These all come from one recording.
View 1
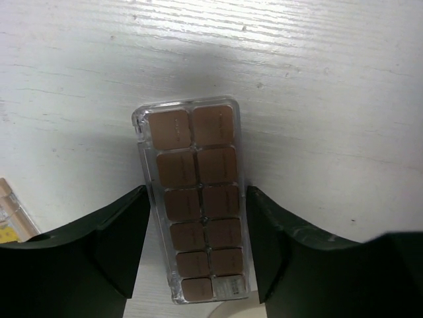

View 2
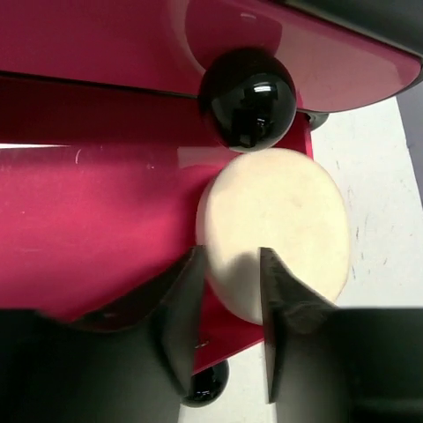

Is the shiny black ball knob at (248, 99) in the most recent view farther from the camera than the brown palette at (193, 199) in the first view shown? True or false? False.
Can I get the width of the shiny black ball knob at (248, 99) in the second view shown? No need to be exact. 3 cm.
